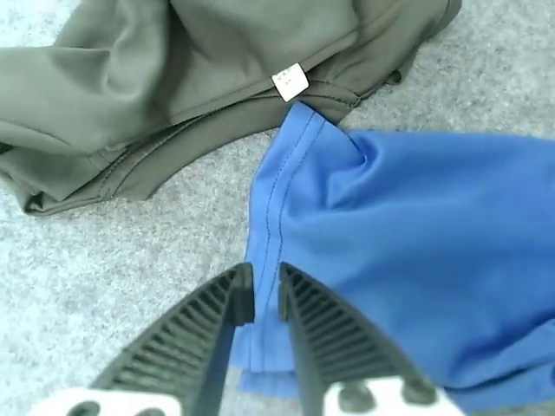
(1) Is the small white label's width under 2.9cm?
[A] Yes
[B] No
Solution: [A]
